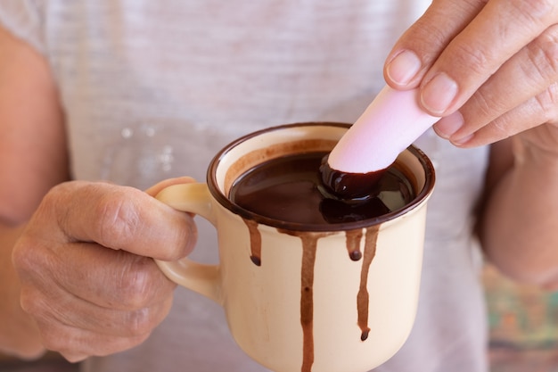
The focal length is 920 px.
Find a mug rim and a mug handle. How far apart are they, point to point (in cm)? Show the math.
Mug rim: pixel (315, 227), depth: about 30.3 cm
Mug handle: pixel (186, 265), depth: about 36.4 cm
Offset in the image plane: about 5.2 cm
Depth offset = 36.4 - 30.3 = 6.1 cm
Distance = sqrt(offset in the image plane^2 + depth offset^2) = sqrt(5.2^2 + 6.1^2) = 8.0 cm
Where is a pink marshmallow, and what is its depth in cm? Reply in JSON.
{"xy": [381, 132], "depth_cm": 32.6}
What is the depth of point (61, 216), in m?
0.372
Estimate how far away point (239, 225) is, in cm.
31.7
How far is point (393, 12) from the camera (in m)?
0.492
